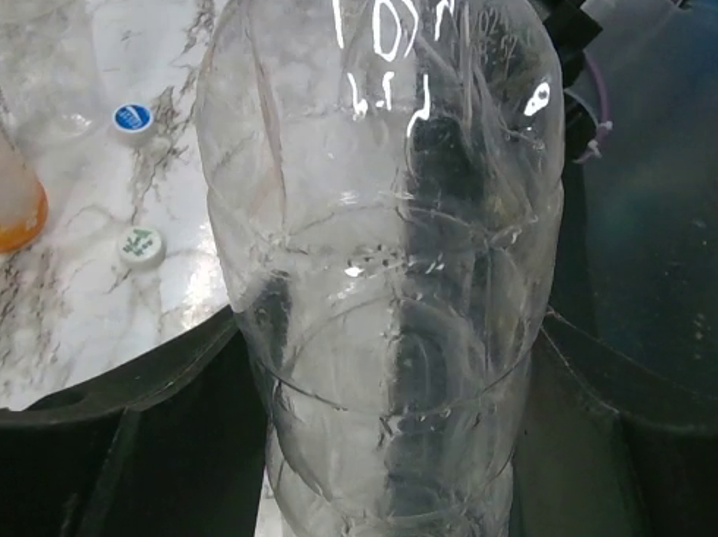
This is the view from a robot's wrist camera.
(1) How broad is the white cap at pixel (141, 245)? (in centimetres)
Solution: Approximately 3.1 cm
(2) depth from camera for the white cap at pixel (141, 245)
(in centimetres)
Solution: Approximately 39.2 cm
